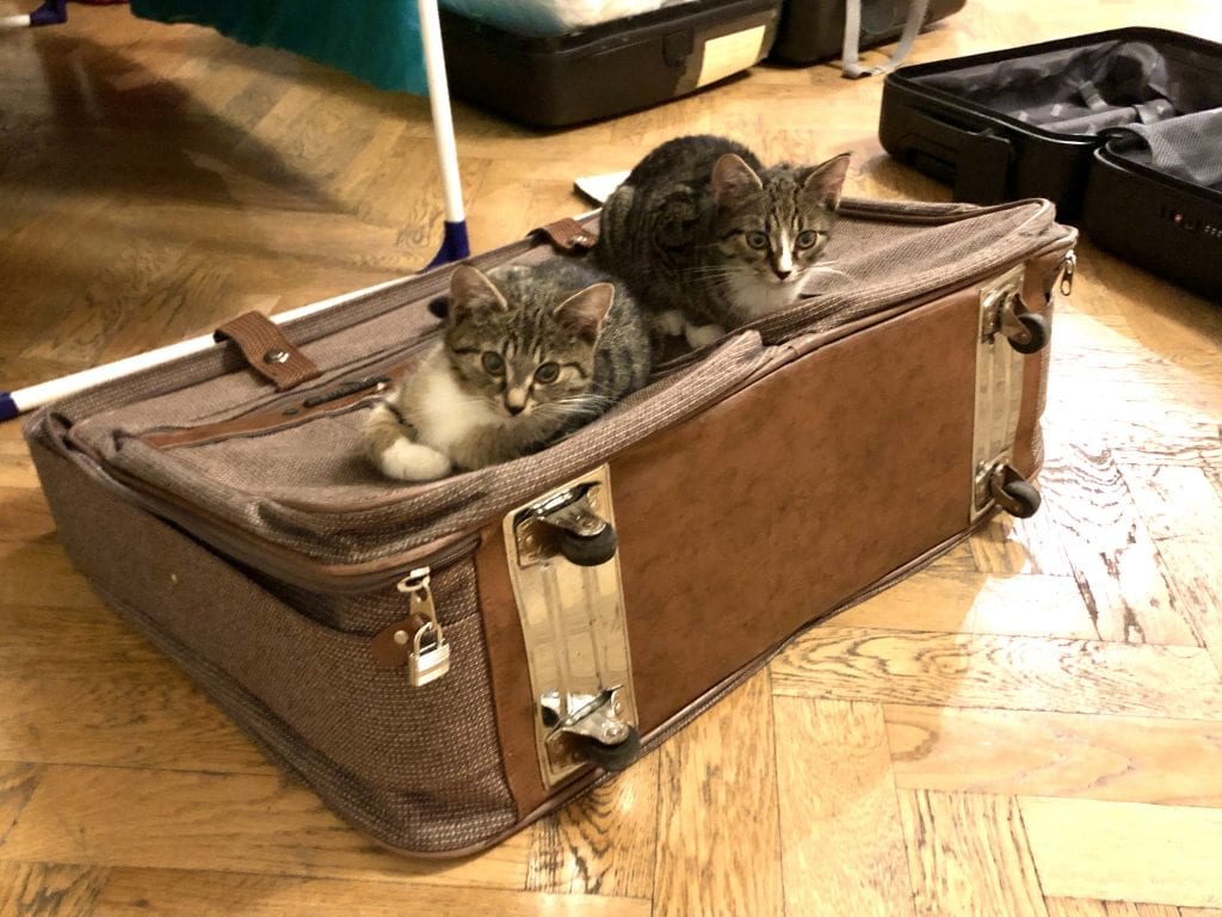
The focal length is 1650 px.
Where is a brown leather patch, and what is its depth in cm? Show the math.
Position in the image: (795, 497)
Edges: (633, 644), (977, 320)
Apparent size = sqrt((977 - 633)**2 + (644 - 320)**2) = 473 px
Real size ~ 32.5 cm
Depth = focal length * real size / apparent size = 1650 * 32.5 / 473 = 113.4 cm
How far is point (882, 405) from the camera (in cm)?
116.0
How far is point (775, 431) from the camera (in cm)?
109.9
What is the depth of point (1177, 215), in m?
1.613
